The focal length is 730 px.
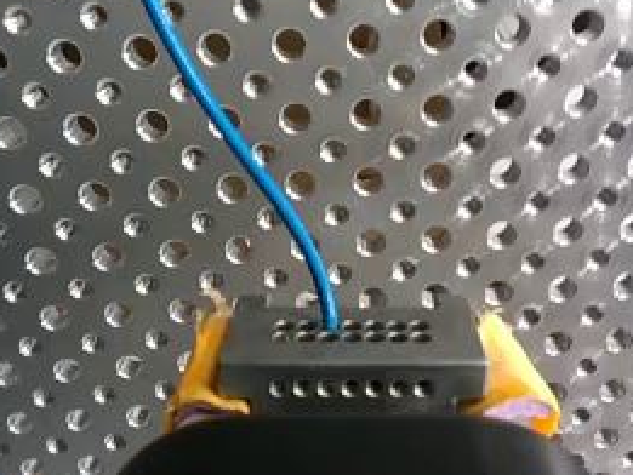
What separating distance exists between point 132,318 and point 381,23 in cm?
11.9

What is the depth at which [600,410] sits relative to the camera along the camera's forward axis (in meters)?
0.25

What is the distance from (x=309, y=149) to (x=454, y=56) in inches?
1.88

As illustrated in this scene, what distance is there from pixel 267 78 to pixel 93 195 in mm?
65

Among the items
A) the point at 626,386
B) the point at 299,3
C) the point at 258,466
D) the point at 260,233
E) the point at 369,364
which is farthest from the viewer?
the point at 626,386

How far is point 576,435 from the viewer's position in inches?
9.99

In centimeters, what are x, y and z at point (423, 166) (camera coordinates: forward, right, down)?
(21.2, 3.1, -2.1)

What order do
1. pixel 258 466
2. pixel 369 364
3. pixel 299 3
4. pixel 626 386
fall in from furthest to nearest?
pixel 626 386 > pixel 299 3 > pixel 369 364 > pixel 258 466

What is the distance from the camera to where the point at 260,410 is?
0.11 metres

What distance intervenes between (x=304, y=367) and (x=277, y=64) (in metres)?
0.11

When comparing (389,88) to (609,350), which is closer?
(389,88)

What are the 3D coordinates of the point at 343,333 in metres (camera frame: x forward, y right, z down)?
(0.115, 0.004, 0.015)

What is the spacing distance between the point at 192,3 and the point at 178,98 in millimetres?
26

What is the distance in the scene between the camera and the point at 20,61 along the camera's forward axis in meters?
0.20

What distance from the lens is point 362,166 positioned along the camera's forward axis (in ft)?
0.69

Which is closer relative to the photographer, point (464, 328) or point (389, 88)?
point (464, 328)

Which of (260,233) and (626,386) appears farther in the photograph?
(626,386)

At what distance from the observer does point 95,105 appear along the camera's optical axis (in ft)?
0.67

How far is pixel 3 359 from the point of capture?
0.24 m

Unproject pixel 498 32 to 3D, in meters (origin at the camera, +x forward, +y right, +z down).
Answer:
(0.197, 0.049, -0.055)

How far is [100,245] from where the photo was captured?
0.729ft

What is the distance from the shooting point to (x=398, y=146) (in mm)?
212

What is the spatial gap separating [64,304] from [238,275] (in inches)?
2.18
